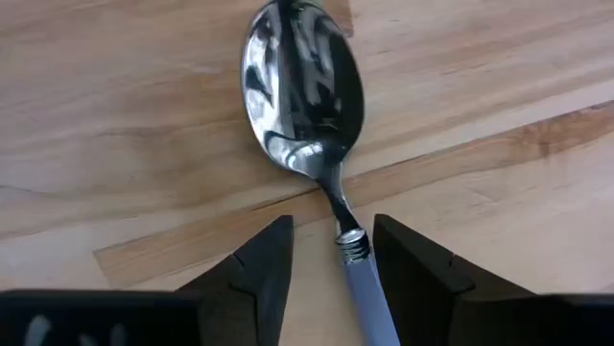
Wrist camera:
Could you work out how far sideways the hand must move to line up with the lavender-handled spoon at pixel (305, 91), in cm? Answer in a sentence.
The TCP must translate sideways to align with the lavender-handled spoon at pixel (305, 91), by 1.1 cm left.
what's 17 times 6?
102
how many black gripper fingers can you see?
two
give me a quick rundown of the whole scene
A shiny metal spoon with a lavender-grey handle lies on a light wooden surface with visible grain and plank seams. Its bowl is near the top of the view and the handle runs down between two black gripper fingers. No other loose objects are in view.
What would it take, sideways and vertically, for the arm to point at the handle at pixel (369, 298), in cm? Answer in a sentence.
Lining up the fingers on the handle at pixel (369, 298) means moving them 1.2 cm right and 2.4 cm down.
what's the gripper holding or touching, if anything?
spoon handle is between the fingers, contact not clear
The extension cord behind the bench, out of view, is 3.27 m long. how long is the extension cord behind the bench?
3.27 m
